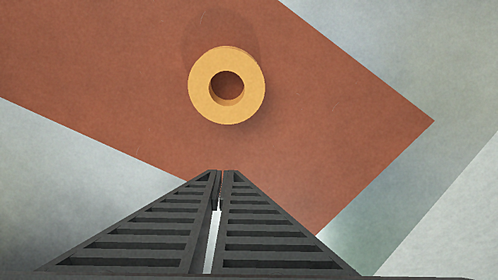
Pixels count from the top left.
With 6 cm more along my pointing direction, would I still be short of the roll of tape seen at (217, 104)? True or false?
true
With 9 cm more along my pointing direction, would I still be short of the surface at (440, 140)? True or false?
true
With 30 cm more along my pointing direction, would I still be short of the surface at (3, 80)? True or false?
false
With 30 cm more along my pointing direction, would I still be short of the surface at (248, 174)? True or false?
false
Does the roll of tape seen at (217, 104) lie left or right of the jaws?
left
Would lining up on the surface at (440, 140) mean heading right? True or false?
true
